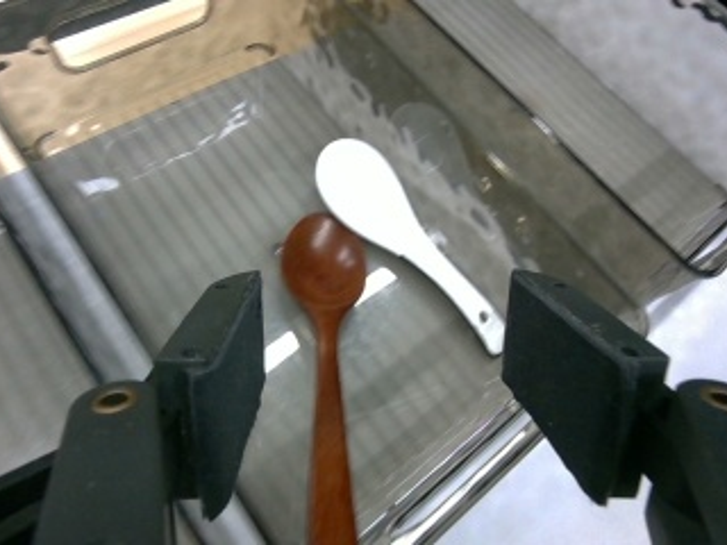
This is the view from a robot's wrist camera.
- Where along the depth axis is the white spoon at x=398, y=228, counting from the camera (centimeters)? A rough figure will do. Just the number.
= 26
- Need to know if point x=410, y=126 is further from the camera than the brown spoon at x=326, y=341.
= Yes.
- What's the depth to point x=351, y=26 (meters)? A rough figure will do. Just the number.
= 0.32
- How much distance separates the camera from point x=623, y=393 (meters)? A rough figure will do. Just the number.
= 0.07
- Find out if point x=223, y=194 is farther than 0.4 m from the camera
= No.
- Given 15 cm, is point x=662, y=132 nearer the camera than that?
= No.
